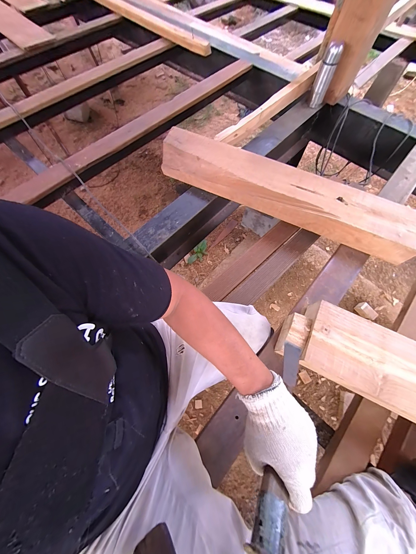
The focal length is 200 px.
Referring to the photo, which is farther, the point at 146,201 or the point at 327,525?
the point at 146,201

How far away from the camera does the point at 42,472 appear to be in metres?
0.137

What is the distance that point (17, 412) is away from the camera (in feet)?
0.444

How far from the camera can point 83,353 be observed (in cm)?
18.3

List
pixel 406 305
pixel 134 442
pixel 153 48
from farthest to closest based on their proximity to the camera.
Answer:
pixel 153 48 > pixel 406 305 > pixel 134 442

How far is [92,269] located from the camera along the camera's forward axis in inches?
7.19

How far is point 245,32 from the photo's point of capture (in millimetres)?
1840

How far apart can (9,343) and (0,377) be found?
0.86 inches

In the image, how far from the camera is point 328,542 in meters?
0.324

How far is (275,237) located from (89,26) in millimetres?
2192

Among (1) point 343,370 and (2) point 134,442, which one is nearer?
(2) point 134,442

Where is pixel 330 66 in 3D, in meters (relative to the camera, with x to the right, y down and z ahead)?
(0.542, -0.932, 0.879)

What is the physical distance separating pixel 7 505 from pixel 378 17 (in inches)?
62.13

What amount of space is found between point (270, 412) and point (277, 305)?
4.353ft

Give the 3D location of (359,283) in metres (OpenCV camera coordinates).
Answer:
(1.245, 0.055, 1.632)

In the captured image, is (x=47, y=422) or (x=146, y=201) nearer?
(x=47, y=422)

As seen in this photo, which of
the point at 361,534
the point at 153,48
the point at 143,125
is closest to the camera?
the point at 361,534

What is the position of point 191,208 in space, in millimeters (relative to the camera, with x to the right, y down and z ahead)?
(-60, -245, 707)

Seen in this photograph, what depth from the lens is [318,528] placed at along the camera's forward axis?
34.3 centimetres

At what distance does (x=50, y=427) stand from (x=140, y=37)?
234.3 centimetres

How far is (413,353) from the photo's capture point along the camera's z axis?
447 mm

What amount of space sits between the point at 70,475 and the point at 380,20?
1.568 meters

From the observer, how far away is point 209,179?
0.698 metres
